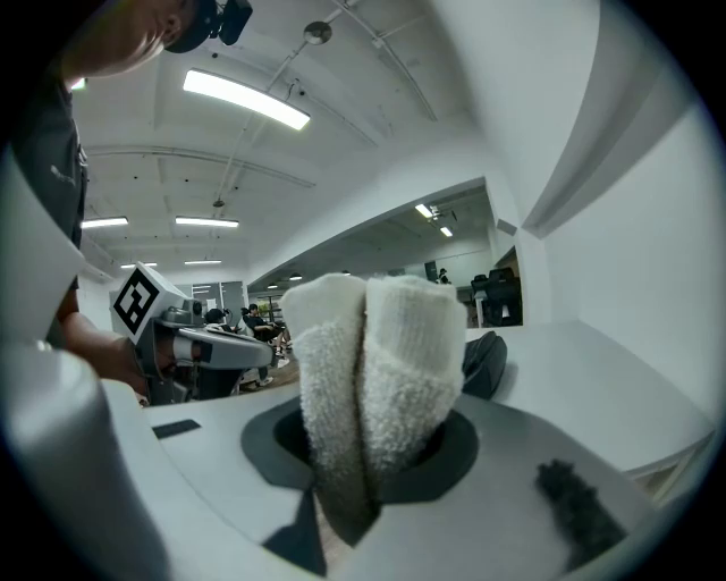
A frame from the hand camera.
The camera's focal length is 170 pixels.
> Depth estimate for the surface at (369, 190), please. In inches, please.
91.4 in.
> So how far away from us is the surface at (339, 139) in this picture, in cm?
211.6 cm.
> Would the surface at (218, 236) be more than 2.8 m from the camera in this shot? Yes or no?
Yes.
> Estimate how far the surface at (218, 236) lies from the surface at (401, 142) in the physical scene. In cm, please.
603.3 cm.
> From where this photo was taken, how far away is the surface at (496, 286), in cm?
195.2 cm.
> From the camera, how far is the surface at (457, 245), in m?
5.532 m.
